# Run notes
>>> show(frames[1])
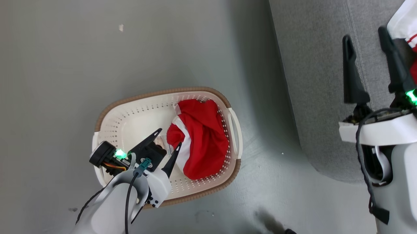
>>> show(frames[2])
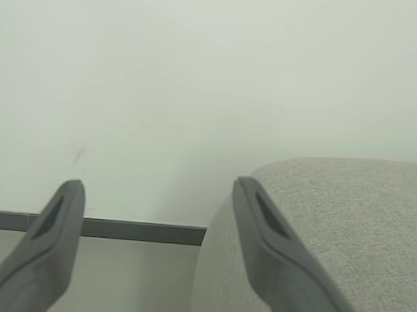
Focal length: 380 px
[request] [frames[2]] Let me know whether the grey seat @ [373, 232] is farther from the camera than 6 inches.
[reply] Yes
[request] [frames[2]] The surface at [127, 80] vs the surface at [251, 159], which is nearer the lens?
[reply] Closer: the surface at [127, 80]
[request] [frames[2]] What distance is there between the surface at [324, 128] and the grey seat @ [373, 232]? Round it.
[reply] About 14 inches.
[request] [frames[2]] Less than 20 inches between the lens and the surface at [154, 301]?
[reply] No
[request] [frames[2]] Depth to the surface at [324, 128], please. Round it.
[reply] Somewhere near 25 inches.
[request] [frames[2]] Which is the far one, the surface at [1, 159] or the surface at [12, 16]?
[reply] The surface at [1, 159], I'd say.
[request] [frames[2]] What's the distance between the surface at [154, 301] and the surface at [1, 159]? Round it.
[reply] I'd say 14 inches.
